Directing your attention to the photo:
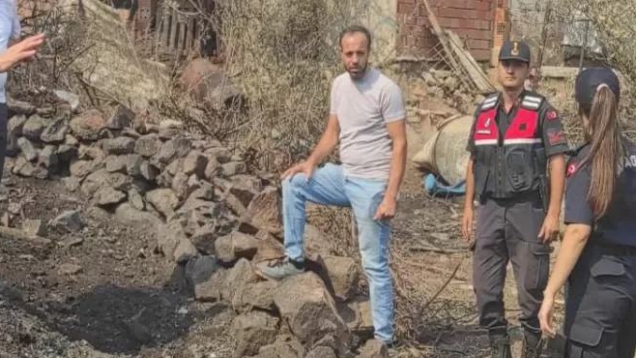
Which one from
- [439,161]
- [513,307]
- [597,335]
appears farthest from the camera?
[439,161]

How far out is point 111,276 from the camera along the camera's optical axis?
6.56 metres

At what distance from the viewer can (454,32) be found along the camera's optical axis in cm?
1472

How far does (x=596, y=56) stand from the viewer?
11487 millimetres

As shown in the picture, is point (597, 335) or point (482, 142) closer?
point (597, 335)

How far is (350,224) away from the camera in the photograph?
7.63m

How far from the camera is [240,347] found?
5377 millimetres

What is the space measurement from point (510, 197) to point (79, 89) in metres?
5.83

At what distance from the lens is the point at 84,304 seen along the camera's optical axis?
585cm

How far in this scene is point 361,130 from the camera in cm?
526

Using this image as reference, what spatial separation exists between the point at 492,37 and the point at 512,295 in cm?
805

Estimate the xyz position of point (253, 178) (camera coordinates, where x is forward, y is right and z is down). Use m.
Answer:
(8.08, -0.56, 0.00)

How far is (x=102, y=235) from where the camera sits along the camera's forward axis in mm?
7404

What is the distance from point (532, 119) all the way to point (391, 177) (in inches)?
32.0

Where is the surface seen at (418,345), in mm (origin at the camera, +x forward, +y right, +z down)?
(6208, 643, 1081)

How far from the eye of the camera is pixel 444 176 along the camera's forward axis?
11.7m

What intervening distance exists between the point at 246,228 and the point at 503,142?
7.02 feet

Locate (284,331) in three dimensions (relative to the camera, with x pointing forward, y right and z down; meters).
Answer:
(5.38, -0.19, 0.87)

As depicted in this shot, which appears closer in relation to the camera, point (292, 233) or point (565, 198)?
point (565, 198)

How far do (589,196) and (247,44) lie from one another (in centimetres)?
689

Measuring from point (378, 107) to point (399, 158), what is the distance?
0.31 metres

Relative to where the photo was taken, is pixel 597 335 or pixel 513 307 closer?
pixel 597 335

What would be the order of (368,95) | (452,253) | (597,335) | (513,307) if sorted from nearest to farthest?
1. (597,335)
2. (368,95)
3. (513,307)
4. (452,253)
